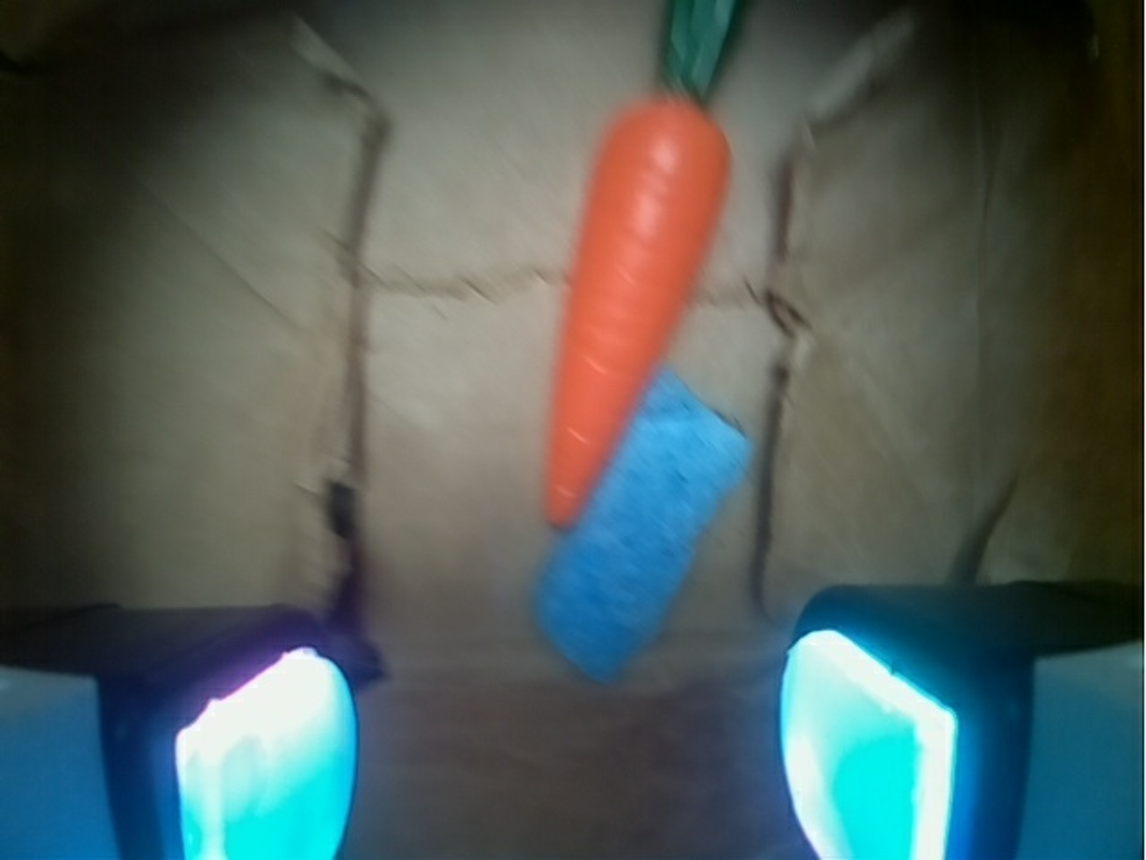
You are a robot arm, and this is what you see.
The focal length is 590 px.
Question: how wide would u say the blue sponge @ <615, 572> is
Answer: About 2.6 centimetres.

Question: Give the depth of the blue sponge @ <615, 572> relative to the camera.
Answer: Roughly 13.1 centimetres.

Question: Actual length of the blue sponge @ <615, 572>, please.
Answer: close to 6.4 centimetres

